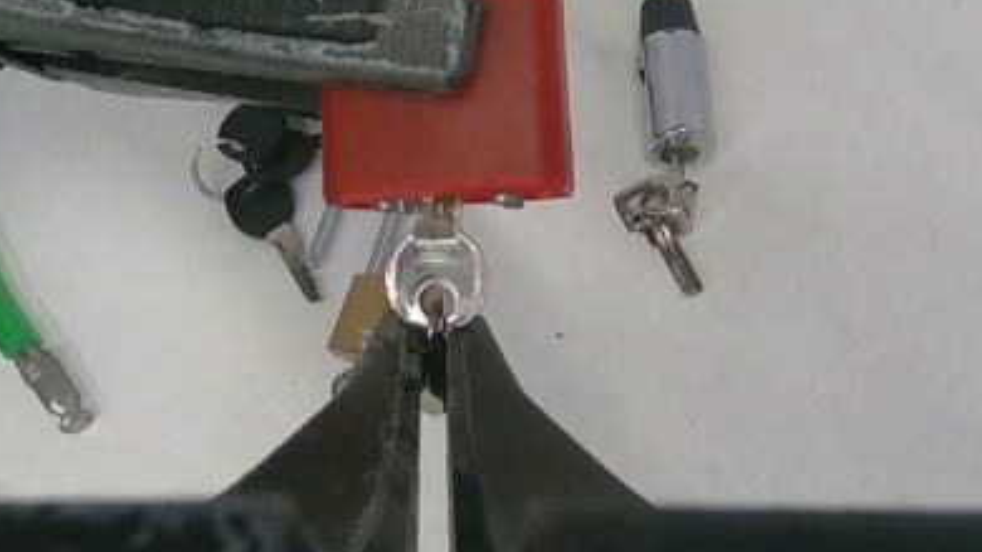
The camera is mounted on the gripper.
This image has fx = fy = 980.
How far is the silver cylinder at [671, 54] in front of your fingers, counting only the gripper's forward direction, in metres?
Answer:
0.157 metres
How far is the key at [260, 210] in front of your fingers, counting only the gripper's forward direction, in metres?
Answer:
0.129 metres
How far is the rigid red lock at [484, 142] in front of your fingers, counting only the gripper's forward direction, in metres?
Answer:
0.007 metres
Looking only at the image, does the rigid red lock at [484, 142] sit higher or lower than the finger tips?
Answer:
higher
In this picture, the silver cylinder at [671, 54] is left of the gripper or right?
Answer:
right
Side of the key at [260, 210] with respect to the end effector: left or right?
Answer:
left
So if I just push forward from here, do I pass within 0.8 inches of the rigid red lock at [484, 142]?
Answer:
no
